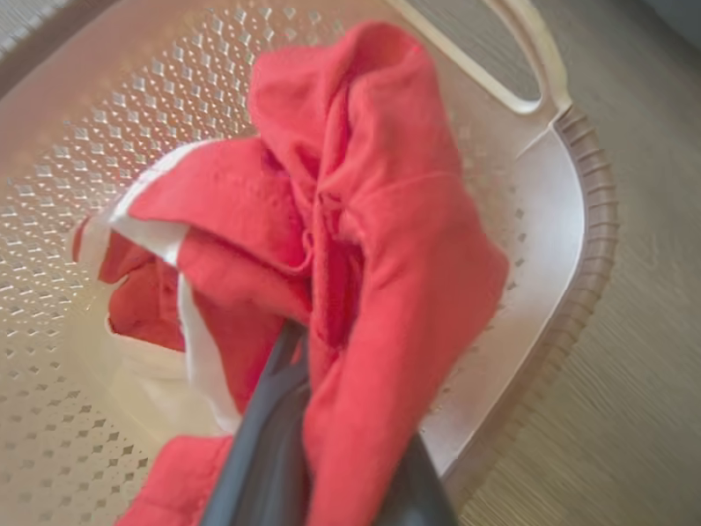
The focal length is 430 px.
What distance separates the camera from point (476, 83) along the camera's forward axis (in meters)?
0.187

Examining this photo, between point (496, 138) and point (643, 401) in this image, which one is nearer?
point (496, 138)

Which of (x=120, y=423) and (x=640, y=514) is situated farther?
(x=640, y=514)

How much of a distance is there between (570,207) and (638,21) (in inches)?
12.62

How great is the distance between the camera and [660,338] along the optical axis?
1.157 ft

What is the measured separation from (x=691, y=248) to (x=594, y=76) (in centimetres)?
17.3

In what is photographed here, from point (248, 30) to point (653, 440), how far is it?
404 millimetres

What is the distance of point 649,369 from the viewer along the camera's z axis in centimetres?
34.7

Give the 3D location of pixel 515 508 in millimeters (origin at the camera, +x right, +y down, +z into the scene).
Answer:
(122, 182, 320)

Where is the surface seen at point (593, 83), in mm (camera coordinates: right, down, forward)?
(215, -159, 379)

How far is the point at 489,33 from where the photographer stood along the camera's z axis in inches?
14.77

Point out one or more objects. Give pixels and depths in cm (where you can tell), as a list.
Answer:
- clothing [345,241]
- basket [597,215]: 17.8 cm

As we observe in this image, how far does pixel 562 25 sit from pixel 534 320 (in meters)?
0.318

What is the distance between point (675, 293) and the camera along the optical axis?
14.20 inches

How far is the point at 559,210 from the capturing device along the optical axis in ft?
0.634

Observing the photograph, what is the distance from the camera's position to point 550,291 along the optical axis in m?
0.202

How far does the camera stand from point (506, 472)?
0.323 meters

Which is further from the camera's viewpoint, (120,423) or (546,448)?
(546,448)
